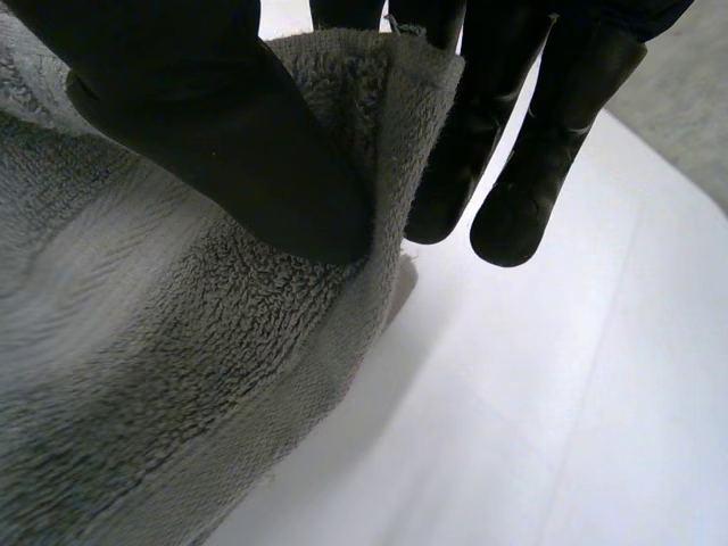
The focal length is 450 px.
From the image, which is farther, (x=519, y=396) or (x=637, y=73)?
(x=637, y=73)

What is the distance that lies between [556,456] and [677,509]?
0.093 metres

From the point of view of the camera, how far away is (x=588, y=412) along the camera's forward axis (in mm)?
276

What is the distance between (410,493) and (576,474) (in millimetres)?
109

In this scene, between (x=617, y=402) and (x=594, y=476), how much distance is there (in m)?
0.061

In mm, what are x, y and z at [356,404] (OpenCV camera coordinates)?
(-2, 64, 212)

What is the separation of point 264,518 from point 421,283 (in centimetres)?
15.3

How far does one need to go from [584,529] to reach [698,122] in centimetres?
56.1

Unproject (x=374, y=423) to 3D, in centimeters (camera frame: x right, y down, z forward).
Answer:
(0.7, 7.3, 21.1)

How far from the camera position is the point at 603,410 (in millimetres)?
283

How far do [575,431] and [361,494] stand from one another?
145 mm

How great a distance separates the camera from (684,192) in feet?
1.852

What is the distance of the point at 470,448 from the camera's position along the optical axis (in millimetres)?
227

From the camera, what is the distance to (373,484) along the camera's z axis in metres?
0.197

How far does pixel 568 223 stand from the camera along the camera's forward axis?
38.2cm

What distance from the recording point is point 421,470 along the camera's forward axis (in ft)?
0.688

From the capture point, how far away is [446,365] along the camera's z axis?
249mm

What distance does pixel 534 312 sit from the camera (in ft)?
0.988

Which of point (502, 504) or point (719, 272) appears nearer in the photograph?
point (502, 504)

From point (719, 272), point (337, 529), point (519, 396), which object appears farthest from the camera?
point (719, 272)

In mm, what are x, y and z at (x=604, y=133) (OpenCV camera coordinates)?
(305, -170, 555)

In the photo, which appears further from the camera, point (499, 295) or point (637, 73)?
point (637, 73)

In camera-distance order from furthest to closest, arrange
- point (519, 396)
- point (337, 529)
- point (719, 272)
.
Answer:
1. point (719, 272)
2. point (519, 396)
3. point (337, 529)
